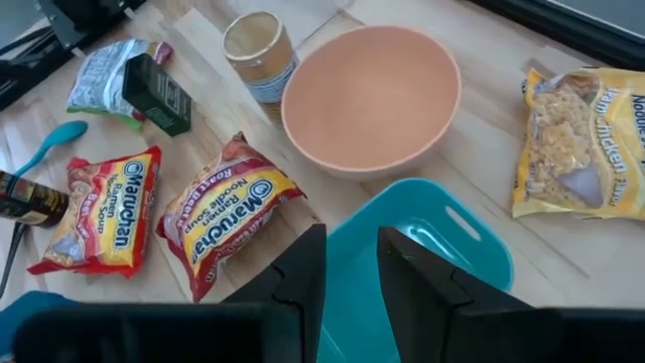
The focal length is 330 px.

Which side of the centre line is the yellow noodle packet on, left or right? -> right
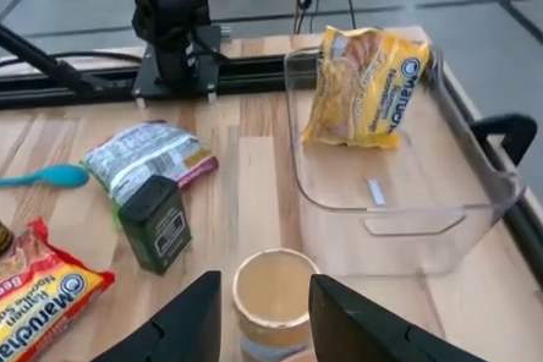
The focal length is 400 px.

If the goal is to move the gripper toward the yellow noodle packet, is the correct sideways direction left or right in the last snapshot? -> right
